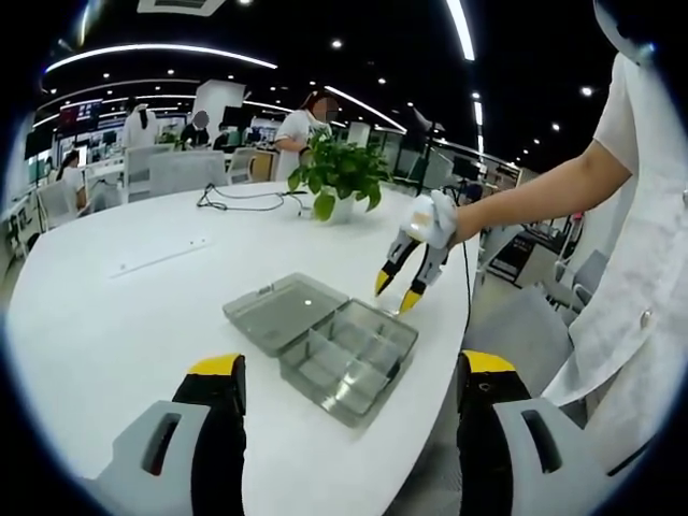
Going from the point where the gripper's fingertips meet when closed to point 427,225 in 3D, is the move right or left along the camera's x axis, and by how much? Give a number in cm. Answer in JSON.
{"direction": "right", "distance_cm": 10.0}

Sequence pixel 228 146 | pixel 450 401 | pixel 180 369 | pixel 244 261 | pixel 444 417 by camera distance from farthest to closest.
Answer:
pixel 228 146 > pixel 244 261 > pixel 450 401 > pixel 444 417 > pixel 180 369

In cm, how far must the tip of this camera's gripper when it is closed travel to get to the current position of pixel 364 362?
19.2

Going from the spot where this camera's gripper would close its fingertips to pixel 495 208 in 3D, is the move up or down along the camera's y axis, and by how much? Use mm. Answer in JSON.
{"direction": "up", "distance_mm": 140}

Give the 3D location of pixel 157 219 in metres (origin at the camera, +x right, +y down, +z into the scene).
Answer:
(-0.616, -0.118, 0.529)

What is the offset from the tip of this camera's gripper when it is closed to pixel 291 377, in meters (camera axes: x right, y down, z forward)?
(-0.066, 0.075, 0.103)

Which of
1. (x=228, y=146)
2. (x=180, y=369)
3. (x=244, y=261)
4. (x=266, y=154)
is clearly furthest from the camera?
(x=266, y=154)

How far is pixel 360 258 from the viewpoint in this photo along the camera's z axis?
1.901 feet

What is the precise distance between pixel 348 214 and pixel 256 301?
554 millimetres

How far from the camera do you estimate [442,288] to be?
518 mm

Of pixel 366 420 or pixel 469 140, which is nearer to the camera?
pixel 366 420

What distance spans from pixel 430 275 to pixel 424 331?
0.344 feet

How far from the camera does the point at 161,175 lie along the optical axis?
747 millimetres

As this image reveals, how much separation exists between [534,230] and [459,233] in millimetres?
3047

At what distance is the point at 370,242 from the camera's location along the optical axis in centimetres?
68.9

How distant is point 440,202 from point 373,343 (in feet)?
0.729

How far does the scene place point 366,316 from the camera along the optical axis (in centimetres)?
33.4

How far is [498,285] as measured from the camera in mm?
2271

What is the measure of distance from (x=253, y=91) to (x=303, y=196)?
17.034 feet

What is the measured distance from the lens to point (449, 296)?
1.615ft

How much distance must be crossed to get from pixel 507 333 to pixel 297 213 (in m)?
0.750

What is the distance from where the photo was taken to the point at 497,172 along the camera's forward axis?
4364 millimetres

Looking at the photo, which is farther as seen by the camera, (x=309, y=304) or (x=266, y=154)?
(x=266, y=154)

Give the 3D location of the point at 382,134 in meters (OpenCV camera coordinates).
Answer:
(0.797, -2.894, 4.799)

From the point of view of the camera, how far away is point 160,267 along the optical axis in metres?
0.350

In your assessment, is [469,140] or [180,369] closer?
[180,369]

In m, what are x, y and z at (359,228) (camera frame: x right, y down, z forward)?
(0.039, -0.099, 0.793)
